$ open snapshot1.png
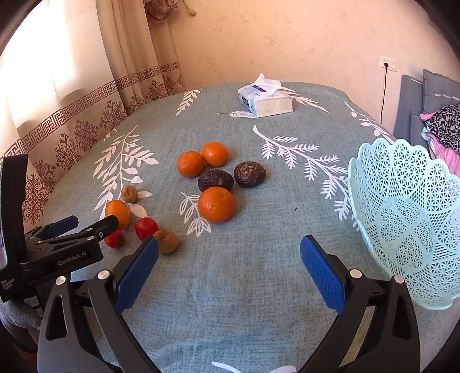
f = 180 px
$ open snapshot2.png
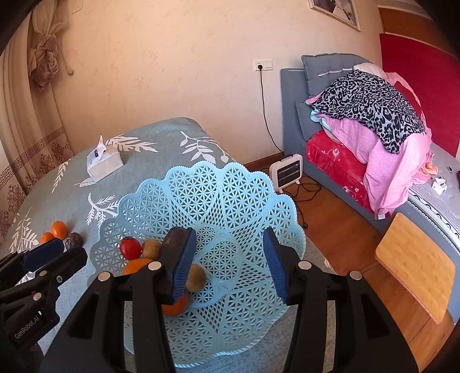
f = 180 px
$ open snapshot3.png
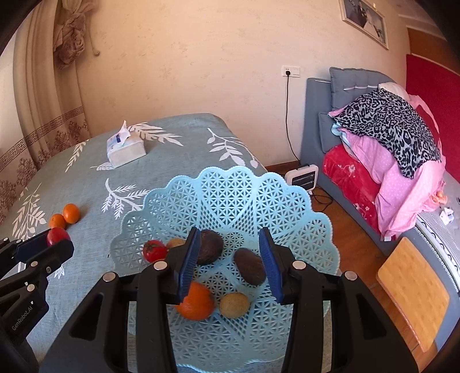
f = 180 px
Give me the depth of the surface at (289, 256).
8.4 centimeters
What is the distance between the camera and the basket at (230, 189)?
22.5 centimeters
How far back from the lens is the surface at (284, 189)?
19.0 centimeters
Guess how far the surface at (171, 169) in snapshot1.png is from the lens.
27.5 centimeters
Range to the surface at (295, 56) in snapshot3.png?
102.2 centimeters
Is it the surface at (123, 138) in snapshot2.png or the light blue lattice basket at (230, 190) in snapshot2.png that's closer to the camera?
The light blue lattice basket at (230, 190) in snapshot2.png
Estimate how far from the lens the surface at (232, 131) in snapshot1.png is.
32.6 centimeters
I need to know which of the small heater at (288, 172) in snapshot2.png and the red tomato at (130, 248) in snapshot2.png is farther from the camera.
The small heater
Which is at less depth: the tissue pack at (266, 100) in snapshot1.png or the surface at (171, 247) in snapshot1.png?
The surface at (171, 247) in snapshot1.png
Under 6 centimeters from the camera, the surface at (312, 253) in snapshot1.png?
No
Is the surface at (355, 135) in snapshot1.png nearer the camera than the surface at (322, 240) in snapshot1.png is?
No
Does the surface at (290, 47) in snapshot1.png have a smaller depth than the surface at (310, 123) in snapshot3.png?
Yes
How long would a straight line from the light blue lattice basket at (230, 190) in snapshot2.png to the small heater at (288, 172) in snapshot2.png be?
116.0 centimeters
